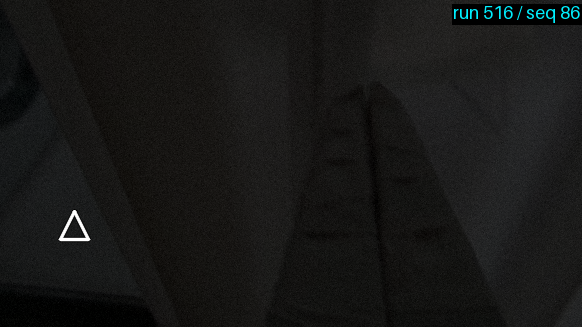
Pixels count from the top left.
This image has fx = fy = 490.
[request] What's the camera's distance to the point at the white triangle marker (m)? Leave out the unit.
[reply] 1.40
